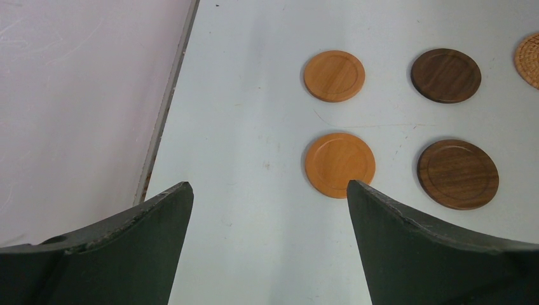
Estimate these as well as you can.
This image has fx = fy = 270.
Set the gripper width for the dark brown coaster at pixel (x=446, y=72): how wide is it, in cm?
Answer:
9.1 cm or so.
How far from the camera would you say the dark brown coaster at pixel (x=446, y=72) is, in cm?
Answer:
It's 38.2 cm away.
